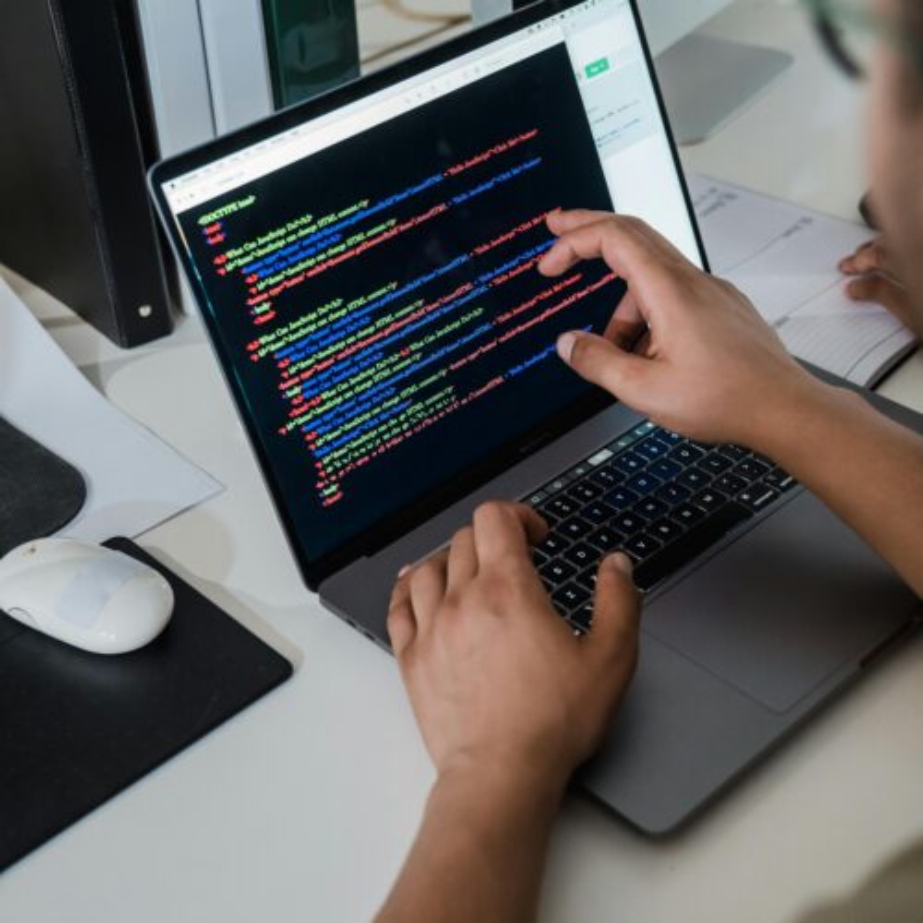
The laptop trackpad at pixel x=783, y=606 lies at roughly 123.1 centimetres from the camera.
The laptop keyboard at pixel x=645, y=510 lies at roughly 128.8 centimetres from the camera.
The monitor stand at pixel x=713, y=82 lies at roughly 186.7 centimetres from the camera.
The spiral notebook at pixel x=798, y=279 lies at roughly 156.8 centimetres from the camera.
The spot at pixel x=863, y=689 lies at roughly 120.7 centimetres from the camera.
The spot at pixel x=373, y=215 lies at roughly 125.0 centimetres from the camera.
